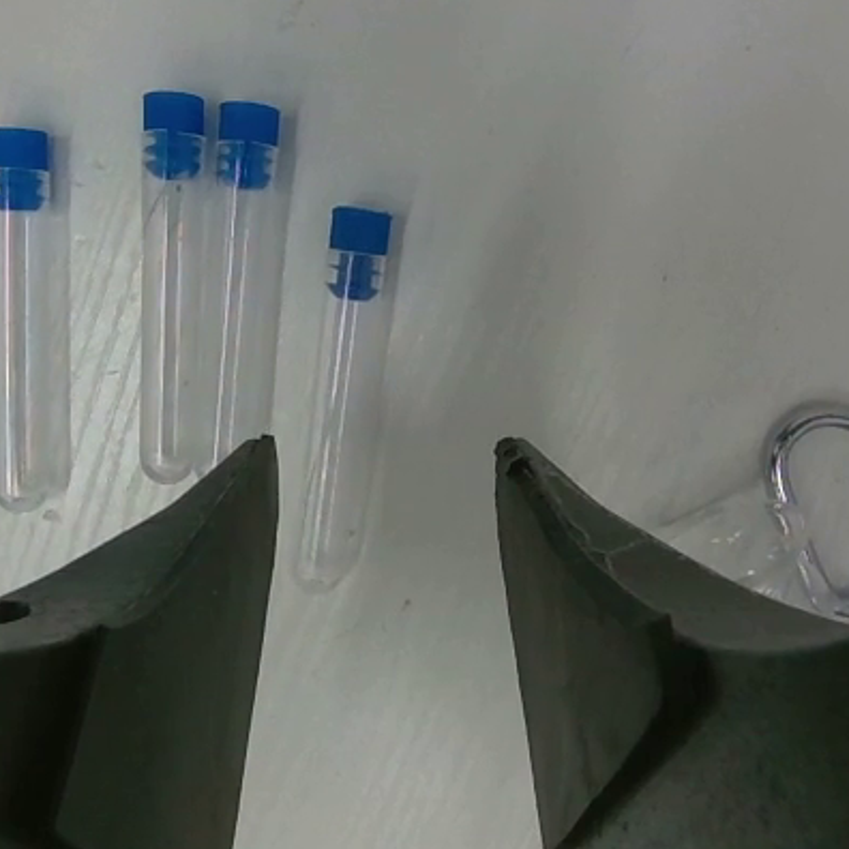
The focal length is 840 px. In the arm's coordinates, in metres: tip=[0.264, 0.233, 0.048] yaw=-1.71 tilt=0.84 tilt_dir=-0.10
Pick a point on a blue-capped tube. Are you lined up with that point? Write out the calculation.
Blue-capped tube: pixel (346, 423)
Where the gripper would land, going straight down: (395, 427)
Error right in the image: about -0.011 m
Error up in the image: about 0.001 m
Image right, in the arm's axes = (cos(yaw), sin(yaw)) = (cos(-1.71), sin(-1.71)) = (-0.139, -0.990)
Image up, in the arm's axes = (-sin(yaw), cos(yaw)) = (0.990, -0.139)
Move = error right * image right + error up * image up = -0.011 * (-0.139, -0.990) + 0.001 * (0.990, -0.139) = (0.003, 0.011) m
New position = tip + move = (0.264, 0.233) + (0.003, 0.011) = (0.267, 0.244) m
Distance to move = sqrt(0.003^2 + 0.011^2) = 0.011 m
Lined up (within 0.02 m)? 0.011 < 0.02, so yes
